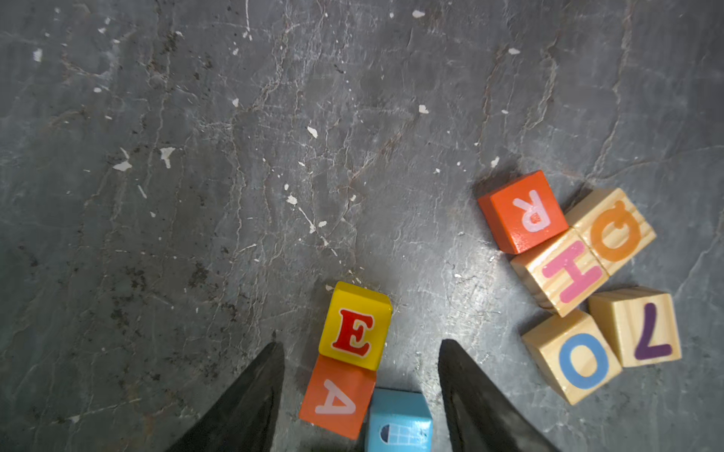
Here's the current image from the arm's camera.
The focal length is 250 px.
To bring the fingertips to the blue block, the gripper must move 1.8 cm to the right, 4.0 cm down and 0.1 cm forward.
